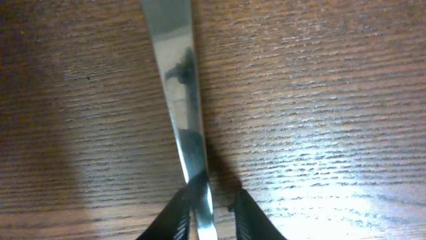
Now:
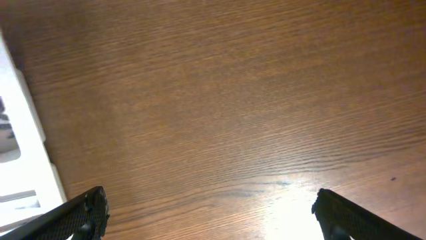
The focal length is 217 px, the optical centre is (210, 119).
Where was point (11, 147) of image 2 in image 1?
out of view
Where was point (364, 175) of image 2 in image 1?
out of view
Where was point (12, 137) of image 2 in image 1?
out of view
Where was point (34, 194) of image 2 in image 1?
out of view
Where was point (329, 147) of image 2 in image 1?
out of view
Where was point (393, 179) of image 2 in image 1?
out of view
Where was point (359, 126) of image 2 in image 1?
out of view
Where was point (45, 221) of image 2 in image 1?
on the gripper
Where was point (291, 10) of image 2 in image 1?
out of view
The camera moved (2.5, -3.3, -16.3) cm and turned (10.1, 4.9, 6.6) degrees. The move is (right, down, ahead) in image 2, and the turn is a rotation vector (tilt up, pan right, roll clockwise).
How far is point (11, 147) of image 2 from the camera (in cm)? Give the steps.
In image 1: out of view, so can't triangulate
Depth by eye ≈ 23.0 cm
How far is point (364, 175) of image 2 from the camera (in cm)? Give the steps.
In image 1: out of view, so can't triangulate
Depth by eye ≈ 27.4 cm
